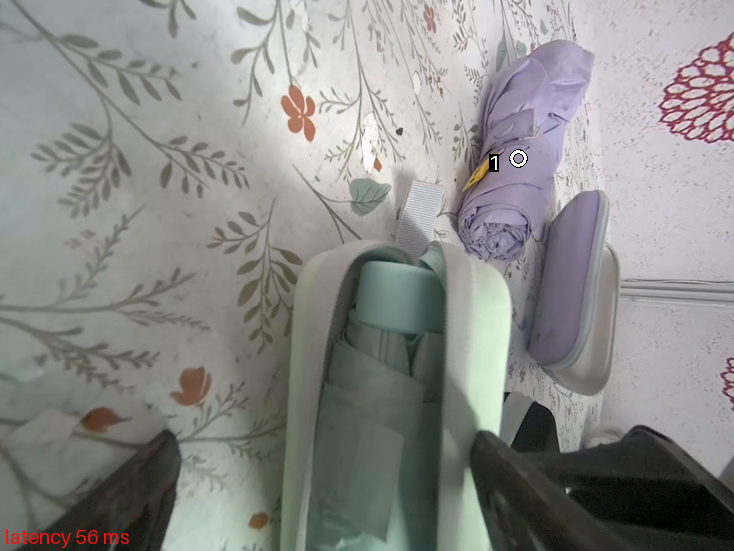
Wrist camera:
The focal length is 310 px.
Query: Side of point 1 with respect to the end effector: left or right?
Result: Point 1? right.
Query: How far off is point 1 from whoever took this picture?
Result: Its depth is about 19.5 cm.
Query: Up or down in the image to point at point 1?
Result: Up in the wrist-cam view.
